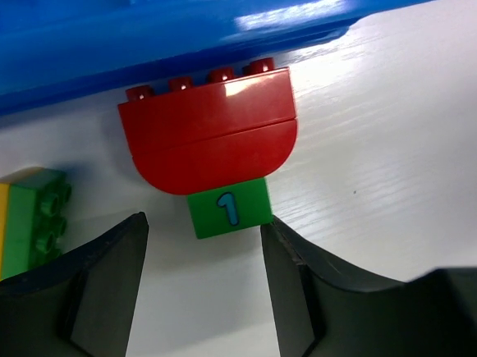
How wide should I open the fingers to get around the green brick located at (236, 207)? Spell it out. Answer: Eighteen millimetres.
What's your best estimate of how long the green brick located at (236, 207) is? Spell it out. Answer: Thirty-one millimetres.
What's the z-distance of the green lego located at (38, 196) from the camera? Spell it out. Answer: One hundred twenty millimetres.
